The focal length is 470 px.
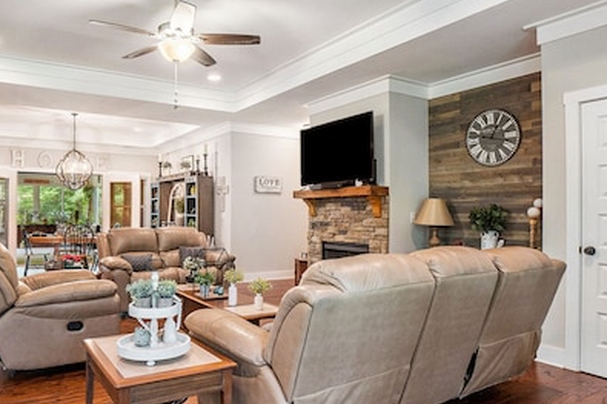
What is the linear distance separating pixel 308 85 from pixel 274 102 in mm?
910

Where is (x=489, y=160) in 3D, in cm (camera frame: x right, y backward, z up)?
(189, -505, 42)

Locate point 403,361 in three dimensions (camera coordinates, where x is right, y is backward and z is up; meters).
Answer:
(0.47, -2.31, -0.77)

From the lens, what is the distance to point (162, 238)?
19.7 ft

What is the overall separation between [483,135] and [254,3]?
8.94ft

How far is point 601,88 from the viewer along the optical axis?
3618 millimetres

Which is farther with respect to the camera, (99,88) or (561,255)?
(99,88)

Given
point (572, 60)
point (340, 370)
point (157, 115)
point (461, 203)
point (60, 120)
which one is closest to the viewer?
point (340, 370)

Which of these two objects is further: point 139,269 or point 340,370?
point 139,269

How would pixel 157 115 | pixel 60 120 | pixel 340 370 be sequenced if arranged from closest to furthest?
pixel 340 370 < pixel 157 115 < pixel 60 120

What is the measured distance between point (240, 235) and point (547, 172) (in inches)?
194

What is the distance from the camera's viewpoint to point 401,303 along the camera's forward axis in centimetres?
210

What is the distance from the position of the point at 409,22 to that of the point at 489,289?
2.56 m

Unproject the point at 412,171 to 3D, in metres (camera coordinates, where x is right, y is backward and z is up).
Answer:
(1.23, -5.57, 0.35)

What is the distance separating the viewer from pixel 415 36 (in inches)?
162

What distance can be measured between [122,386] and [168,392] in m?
0.21

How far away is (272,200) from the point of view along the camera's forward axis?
817cm

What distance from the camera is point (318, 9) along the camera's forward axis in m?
4.12

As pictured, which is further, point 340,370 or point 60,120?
point 60,120

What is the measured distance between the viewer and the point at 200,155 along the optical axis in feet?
29.0

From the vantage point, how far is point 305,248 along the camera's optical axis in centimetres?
847

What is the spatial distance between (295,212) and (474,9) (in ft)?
17.1

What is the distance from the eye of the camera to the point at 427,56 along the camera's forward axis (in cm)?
461
